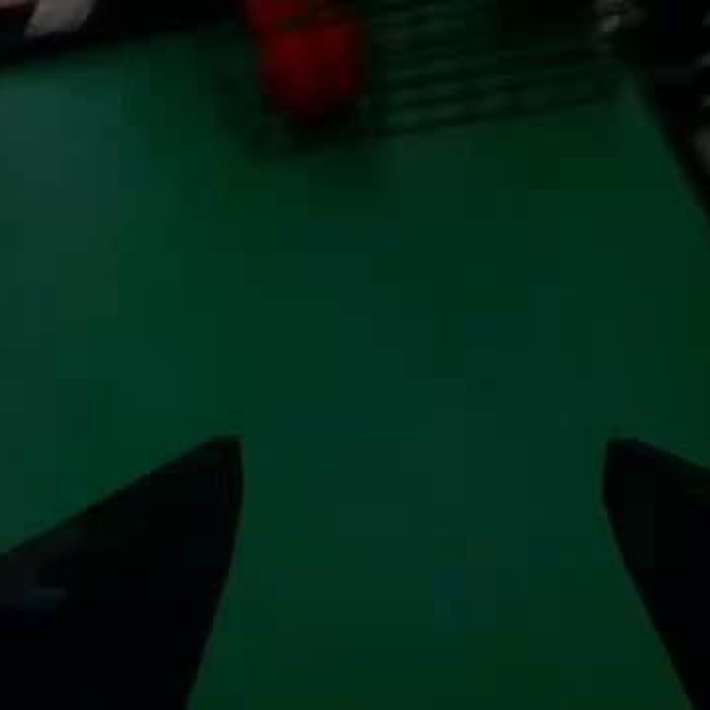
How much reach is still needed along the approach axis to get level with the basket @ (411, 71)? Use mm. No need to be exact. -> About 403 mm.
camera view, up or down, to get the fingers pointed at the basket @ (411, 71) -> Up.
